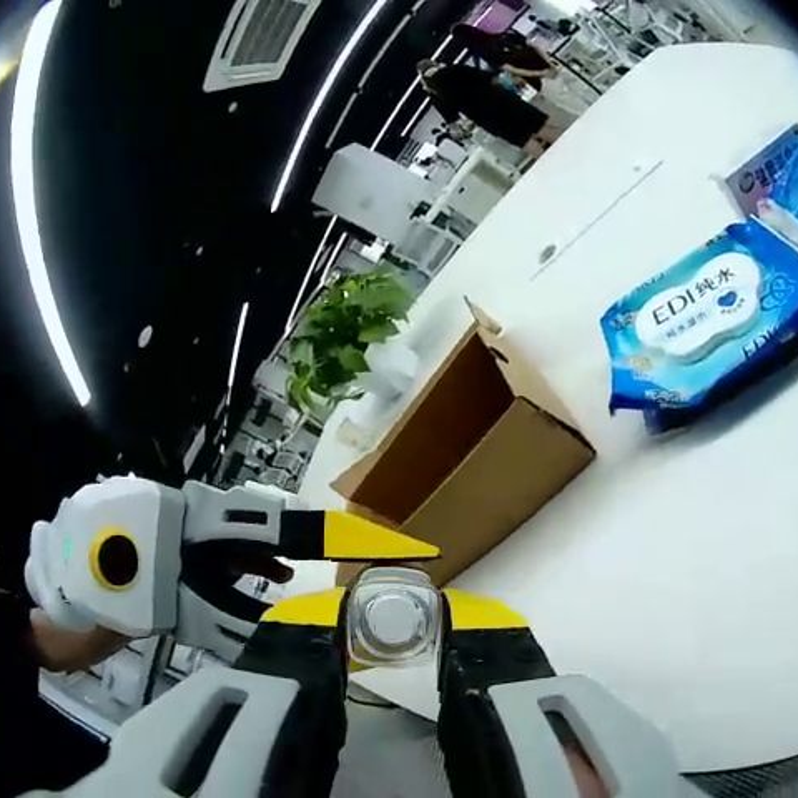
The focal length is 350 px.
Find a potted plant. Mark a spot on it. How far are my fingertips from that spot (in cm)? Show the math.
Where the fingertips would meet: pixel (422, 569), depth ≈ 12.8 cm
Potted plant: pixel (353, 316), depth ≈ 73.1 cm
Ahead = object depth - fingertip depth = 73.1 - 12.8 = 60.3 cm
Right of the fingertips ≈ -9.7 cm
Down from the fingertips ≈ -29.3 cm
Distance = sqrt(ahead^2 + right^2 + down^2) = sqrt(60.3^2 + (-9.7)^2 + (-29.3)^2) = 67.7 cm
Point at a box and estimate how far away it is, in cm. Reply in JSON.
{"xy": [486, 444], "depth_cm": 23.6}
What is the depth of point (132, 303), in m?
2.321
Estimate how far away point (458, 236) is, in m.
2.967
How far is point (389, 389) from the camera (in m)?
0.831
